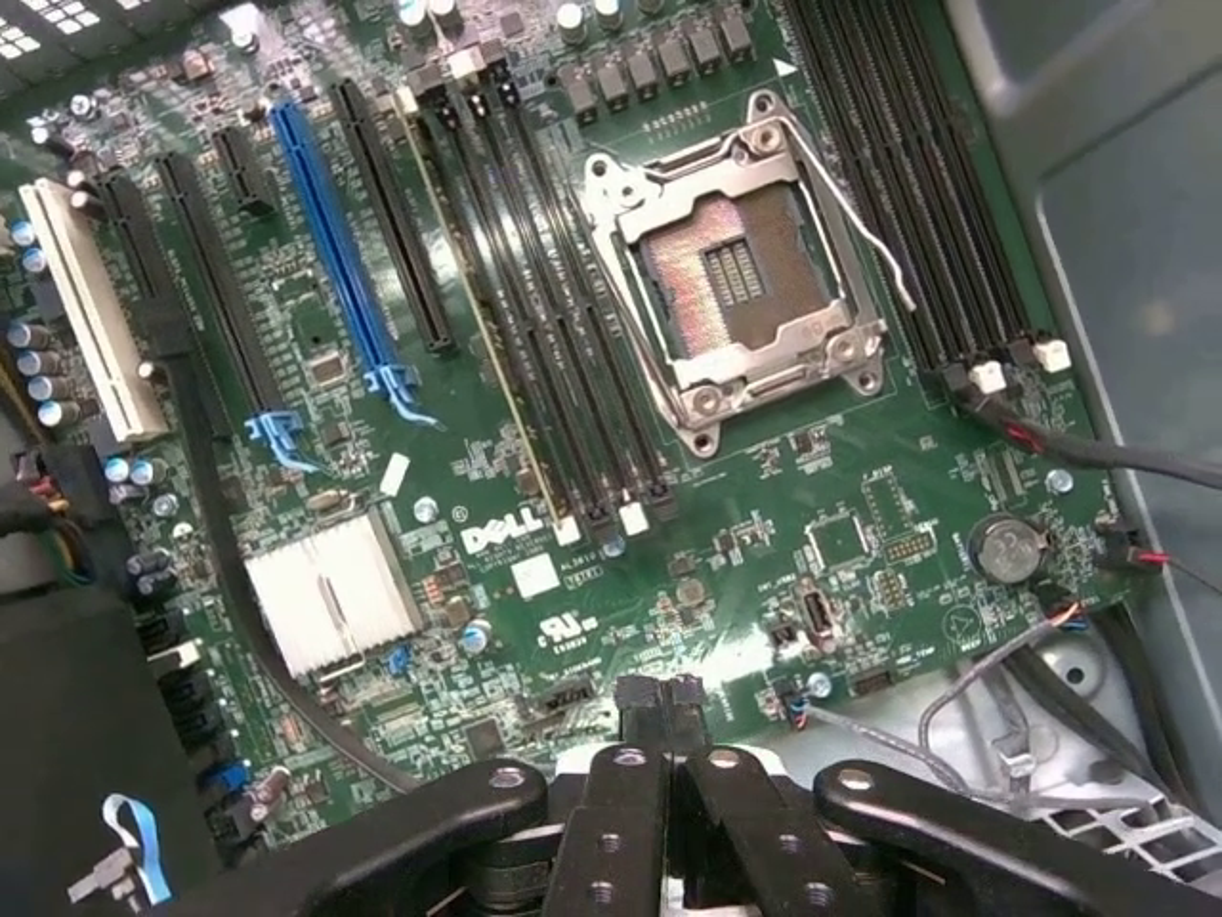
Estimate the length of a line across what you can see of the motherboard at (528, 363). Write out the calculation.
Real span: about 31.0 cm
Endpoints: (122, 513), (1005, 188)
Span in the image = sqrt((1005 - 122)^2 + (513 - 188)^2) = 941 px
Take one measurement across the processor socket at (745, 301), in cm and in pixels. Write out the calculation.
Real span: about 8.3 cm
Endpoints: (688, 149), (781, 396)
Span in the image = sqrt((781 - 688)^2 + (396 - 149)^2) = 264 px
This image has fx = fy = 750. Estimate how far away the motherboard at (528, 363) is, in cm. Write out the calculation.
Distance from the camera = focal length * real span / span in the image = 750 * 31.0 / 941 = 24.7 cm
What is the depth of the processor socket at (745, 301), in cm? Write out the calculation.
Distance from the camera = focal length * real span / span in the image = 750 * 8.3 / 264 = 23.6 cm
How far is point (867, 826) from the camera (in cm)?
9.3
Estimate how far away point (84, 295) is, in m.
0.236
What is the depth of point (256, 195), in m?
0.237
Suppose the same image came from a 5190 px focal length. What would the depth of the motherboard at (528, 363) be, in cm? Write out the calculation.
Distance from the camera = focal length * real span / span in the image = 5190 * 31.0 / 941 = 171.0 cm
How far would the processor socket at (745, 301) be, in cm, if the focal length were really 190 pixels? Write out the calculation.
Distance from the camera = focal length * real span / span in the image = 190 * 8.3 / 264 = 6.0 cm
